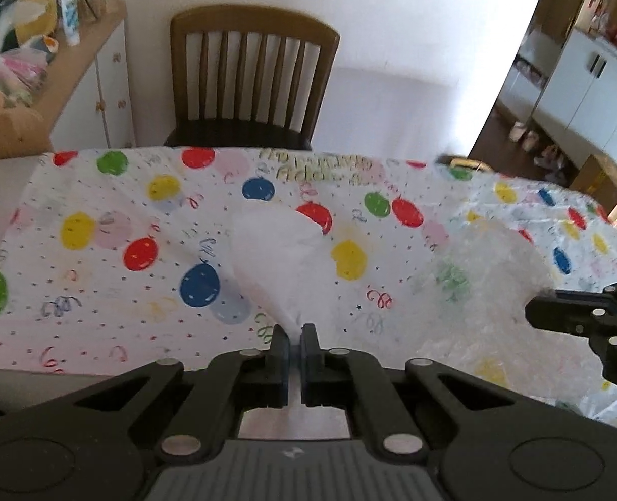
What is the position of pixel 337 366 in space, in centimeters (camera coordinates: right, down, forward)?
(0.8, 3.2, 10.2)

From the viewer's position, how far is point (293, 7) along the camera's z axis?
2.888ft

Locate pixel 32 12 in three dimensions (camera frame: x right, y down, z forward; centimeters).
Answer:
(-48.8, -42.4, 43.6)

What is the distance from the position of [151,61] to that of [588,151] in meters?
2.386

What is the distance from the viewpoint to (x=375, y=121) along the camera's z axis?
1.234 m

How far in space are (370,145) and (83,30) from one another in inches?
39.49

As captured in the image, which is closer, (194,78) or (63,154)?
(63,154)

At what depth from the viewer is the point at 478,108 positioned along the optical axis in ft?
4.146

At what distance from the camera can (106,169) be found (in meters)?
0.410

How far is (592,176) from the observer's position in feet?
5.241

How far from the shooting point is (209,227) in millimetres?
387

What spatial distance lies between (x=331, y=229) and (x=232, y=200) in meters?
0.116

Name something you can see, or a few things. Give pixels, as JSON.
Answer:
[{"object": "thin white sheet", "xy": [269, 249]}]

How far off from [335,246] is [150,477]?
360 millimetres

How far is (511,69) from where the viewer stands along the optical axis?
235.4 cm

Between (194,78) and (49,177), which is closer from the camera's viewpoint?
(49,177)

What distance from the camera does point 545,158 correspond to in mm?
2187

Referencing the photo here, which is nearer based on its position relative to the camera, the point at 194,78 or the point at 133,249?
the point at 133,249
